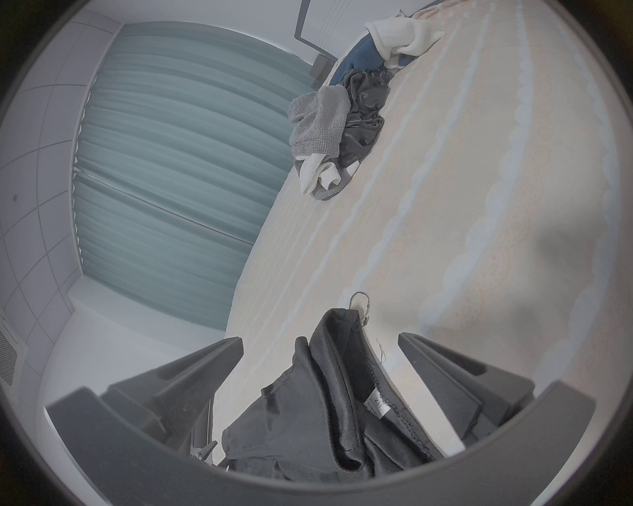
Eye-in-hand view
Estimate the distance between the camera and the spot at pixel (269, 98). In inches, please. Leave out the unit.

41

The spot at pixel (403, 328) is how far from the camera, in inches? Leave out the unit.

4

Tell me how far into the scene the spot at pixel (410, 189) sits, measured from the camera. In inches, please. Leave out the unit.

6

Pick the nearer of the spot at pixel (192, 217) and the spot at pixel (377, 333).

spot at pixel (377, 333)

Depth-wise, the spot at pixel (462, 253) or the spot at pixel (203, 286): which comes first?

spot at pixel (462, 253)

